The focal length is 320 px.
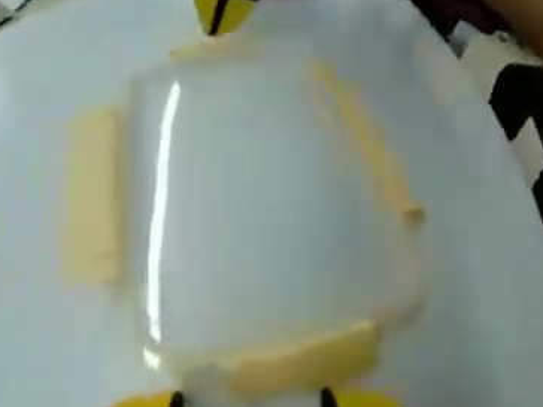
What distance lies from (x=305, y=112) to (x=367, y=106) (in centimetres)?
4.2

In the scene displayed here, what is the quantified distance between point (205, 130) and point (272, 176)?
0.161 feet

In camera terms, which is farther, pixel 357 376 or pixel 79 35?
pixel 79 35

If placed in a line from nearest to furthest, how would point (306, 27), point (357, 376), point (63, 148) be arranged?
point (357, 376)
point (63, 148)
point (306, 27)

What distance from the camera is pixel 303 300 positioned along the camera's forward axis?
0.427 feet

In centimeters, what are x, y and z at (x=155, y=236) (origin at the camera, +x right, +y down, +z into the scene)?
(-5.5, 1.5, 14.2)

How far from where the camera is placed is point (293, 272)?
13.6 cm

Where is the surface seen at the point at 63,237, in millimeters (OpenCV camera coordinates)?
(-110, 15, 140)

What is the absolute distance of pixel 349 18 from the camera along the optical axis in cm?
24.8

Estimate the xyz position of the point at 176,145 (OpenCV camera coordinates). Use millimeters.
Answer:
(-52, -33, 168)

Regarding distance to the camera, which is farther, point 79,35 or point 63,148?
point 79,35

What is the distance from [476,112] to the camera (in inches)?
7.84

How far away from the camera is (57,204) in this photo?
0.150 m

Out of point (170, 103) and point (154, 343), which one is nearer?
point (154, 343)

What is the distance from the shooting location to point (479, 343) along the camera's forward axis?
0.397ft

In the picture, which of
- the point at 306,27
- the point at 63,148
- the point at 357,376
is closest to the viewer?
the point at 357,376

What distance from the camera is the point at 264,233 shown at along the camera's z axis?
0.144 metres

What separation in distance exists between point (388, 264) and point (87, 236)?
0.150m

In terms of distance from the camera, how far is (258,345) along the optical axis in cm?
12.0

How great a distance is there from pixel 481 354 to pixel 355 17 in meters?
0.281

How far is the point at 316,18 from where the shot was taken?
0.796ft

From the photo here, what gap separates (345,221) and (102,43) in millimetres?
256
